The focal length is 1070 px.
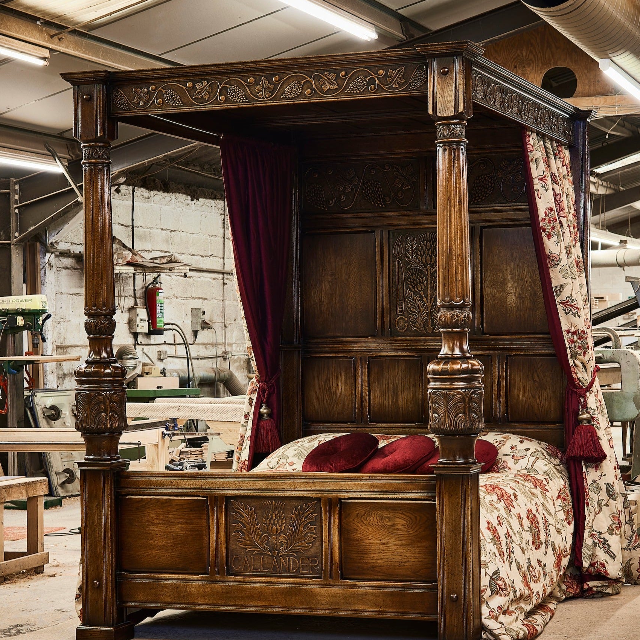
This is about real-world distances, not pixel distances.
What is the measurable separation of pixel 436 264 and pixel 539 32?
151 inches

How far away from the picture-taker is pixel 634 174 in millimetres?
16473

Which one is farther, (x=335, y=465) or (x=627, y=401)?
(x=627, y=401)

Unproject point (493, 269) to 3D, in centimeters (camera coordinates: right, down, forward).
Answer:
(99, -29, 614)

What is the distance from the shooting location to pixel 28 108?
8699 millimetres

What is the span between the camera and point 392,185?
6.24 metres

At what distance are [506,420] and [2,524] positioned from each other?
300cm

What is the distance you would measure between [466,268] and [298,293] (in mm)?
1959

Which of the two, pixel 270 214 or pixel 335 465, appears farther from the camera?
pixel 270 214

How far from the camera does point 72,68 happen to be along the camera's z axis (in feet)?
26.2

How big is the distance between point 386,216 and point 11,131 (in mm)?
4263

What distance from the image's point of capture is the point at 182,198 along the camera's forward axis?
1248 cm

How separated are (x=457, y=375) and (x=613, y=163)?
9.63 m

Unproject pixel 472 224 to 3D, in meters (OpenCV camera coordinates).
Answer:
(0.87, -0.54, 6.15)

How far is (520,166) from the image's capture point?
6.08m

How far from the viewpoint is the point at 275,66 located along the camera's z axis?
4.68 m

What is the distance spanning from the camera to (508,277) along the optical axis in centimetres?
612

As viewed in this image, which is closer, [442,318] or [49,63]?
[442,318]

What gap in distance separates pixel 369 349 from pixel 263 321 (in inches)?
25.9

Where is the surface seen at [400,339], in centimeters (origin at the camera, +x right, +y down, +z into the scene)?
(46, 11, 616)

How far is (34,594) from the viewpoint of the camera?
19.5 feet

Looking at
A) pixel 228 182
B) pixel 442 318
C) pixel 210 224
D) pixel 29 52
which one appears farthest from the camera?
pixel 210 224

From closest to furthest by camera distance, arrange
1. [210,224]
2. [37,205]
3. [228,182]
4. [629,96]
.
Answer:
[228,182]
[629,96]
[37,205]
[210,224]
